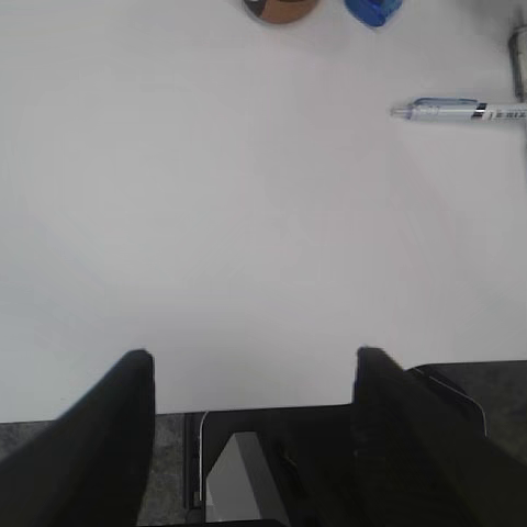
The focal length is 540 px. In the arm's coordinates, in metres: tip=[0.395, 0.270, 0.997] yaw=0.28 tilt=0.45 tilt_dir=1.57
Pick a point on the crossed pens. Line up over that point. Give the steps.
Crossed pens: at (526, 109)
Going straight down, the gripper lands at: (203, 315)
Offset right in the image ≈ 0.218 m
Offset up in the image ≈ 0.141 m
Image right, in the arm's axes = (cos(yaw), sin(yaw)) = (cos(0.28), sin(0.28)) = (0.961, 0.276)
Image up, in the arm's axes = (-sin(yaw), cos(yaw)) = (-0.276, 0.961)
Move = offset right · image right + offset up · image up = 0.218 · (0.961, 0.276) + 0.141 · (-0.276, 0.961) = (0.171, 0.196) m
Goal = tip + move = (0.395, 0.270) + (0.171, 0.196) = (0.566, 0.466) m
Length of the move = √(0.171² + 0.196²) = 0.260 m
Lined up before moving (within 0.02 m)? 0.260 ≥ 0.02, so no
